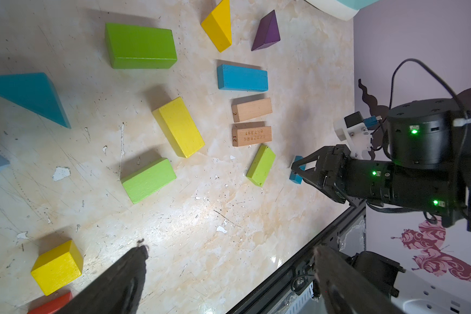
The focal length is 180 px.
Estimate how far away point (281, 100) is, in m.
0.344
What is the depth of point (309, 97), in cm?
39.9
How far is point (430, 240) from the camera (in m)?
0.521
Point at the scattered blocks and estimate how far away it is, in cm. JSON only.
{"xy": [177, 126], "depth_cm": 20.0}
